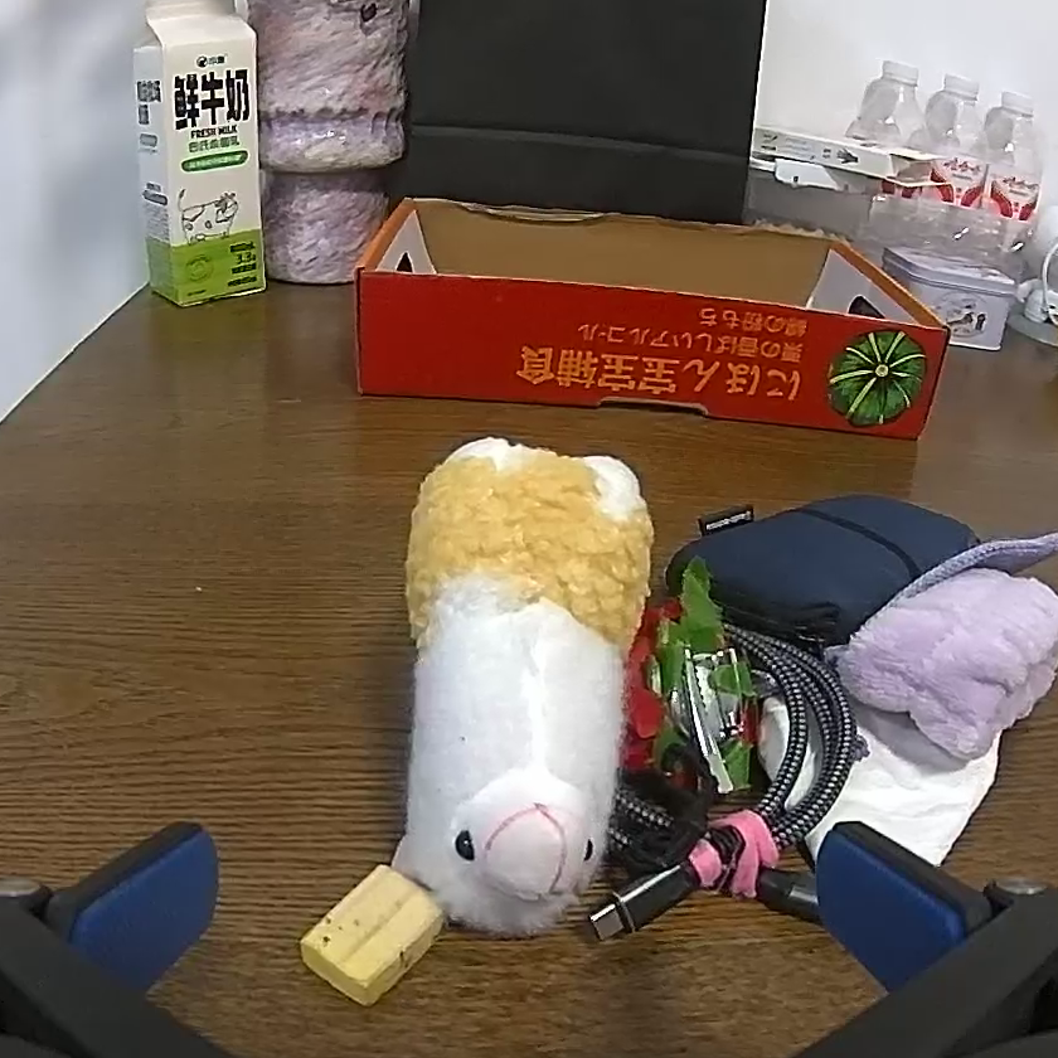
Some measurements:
Were the white plush toy seen at (x=525, y=573) and the small yellow block seen at (x=386, y=921) placed side by side, the wider one would be the white plush toy.
Vertical direction in the photo, the black paper carrier bag seen at (x=588, y=28) to the small yellow block seen at (x=386, y=921): down.
The side of the image the small yellow block seen at (x=386, y=921) must move toward to reach the black paper carrier bag seen at (x=588, y=28) is the right.
The way the red box seen at (x=470, y=301) must go, vertically in the frame, to land at the white plush toy seen at (x=525, y=573) is down.
